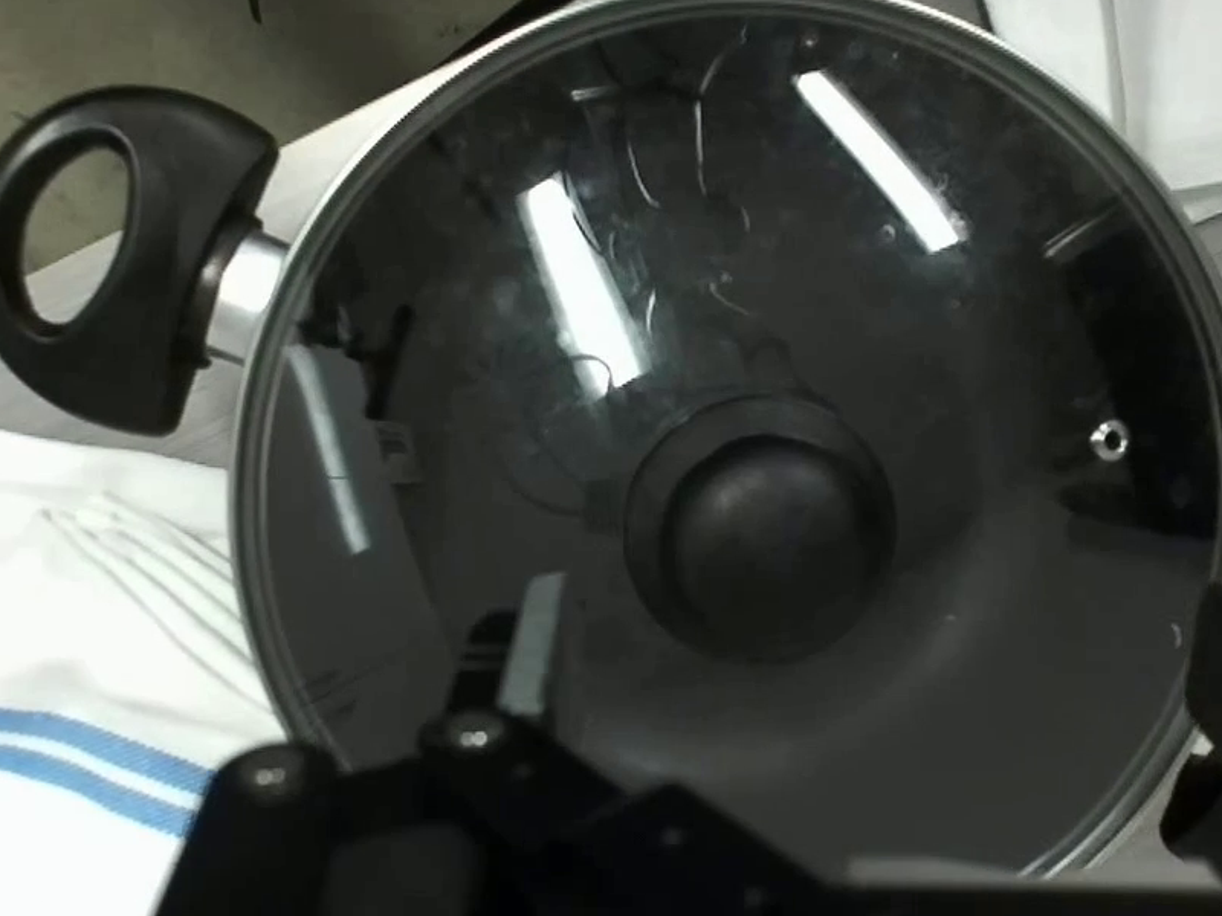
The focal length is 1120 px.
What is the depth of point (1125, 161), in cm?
25.9
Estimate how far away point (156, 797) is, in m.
0.36
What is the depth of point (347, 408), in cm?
26.7
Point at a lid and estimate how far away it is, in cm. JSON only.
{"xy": [976, 339], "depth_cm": 26.6}
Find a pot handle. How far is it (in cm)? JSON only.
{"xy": [228, 200], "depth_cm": 26.7}
